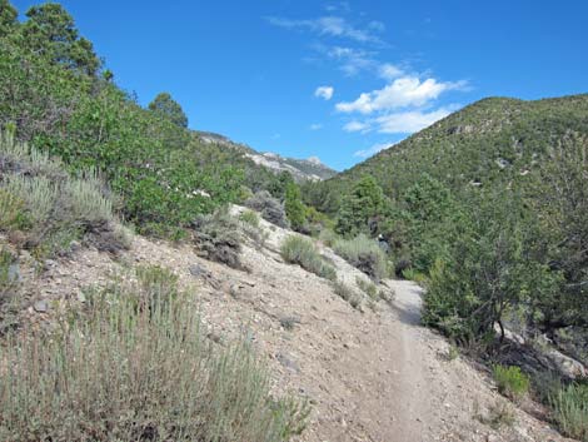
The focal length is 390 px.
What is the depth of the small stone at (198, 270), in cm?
610.2
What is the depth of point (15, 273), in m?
3.528
